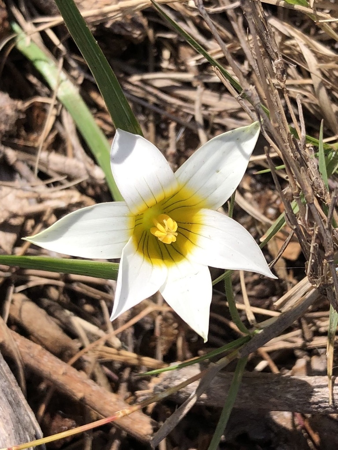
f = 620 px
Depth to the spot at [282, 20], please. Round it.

Roughly 14 centimeters.

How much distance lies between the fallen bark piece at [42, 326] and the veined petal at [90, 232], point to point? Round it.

They're about 4 centimeters apart.

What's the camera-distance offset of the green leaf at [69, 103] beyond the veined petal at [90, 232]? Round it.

That's about 4 centimeters.

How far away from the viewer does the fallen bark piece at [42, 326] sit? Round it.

Roughly 13 centimeters.

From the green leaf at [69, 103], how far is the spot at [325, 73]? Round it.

They're about 6 centimeters apart.

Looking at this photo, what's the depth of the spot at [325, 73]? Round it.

The spot at [325, 73] sits about 14 centimeters away.

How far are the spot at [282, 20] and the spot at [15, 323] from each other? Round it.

Estimated: 9 centimeters.

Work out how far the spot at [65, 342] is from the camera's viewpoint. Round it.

The camera is 13 centimeters from the spot at [65, 342].

